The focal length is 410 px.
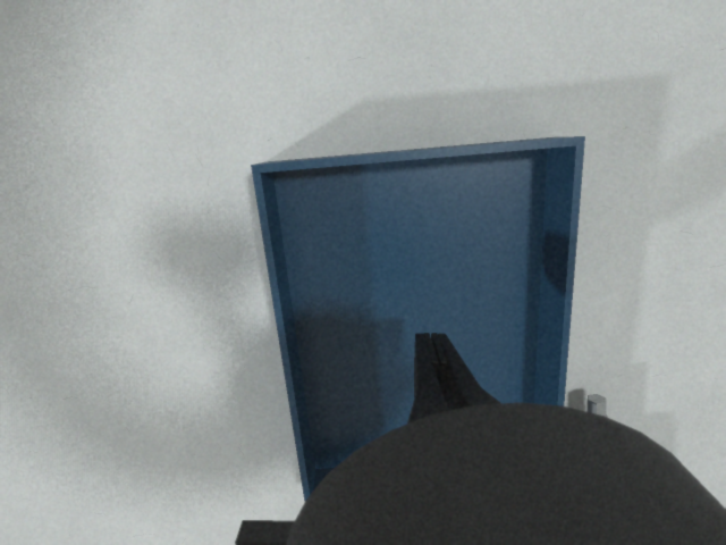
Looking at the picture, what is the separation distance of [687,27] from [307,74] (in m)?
0.159

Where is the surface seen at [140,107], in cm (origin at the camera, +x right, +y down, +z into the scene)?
(-9.5, -7.0, 17.5)

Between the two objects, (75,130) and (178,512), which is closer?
(75,130)

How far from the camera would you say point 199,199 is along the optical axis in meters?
0.187

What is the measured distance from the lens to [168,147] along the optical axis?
0.180m

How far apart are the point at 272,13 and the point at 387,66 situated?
5.1 cm

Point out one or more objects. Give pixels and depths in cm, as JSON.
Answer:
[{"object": "tray", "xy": [416, 275], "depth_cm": 19.7}]

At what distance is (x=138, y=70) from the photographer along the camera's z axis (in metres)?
0.171

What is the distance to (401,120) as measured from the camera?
0.179 meters

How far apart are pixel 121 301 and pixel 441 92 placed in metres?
0.179

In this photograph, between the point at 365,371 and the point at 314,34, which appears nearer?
the point at 314,34

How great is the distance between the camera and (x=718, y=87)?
17.8 centimetres

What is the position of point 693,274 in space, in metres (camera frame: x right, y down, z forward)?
(0.164, 0.001, 0.203)

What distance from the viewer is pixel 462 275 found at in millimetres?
198

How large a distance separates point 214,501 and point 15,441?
11.3 centimetres

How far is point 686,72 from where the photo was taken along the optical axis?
0.576 ft

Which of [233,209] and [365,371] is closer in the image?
[233,209]

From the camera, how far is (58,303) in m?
0.201
